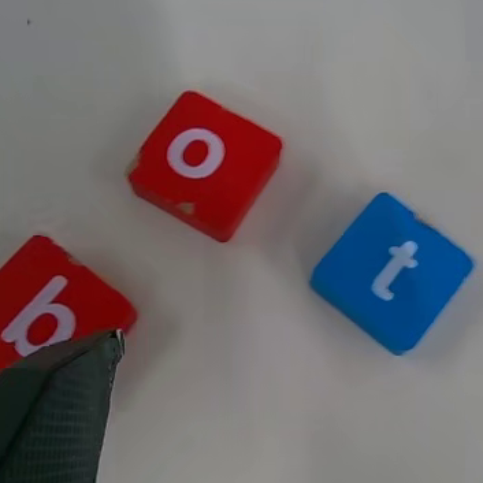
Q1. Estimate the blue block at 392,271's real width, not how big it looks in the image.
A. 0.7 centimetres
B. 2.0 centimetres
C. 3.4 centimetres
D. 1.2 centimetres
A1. C.

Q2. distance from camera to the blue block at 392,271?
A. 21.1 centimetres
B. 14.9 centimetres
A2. B.

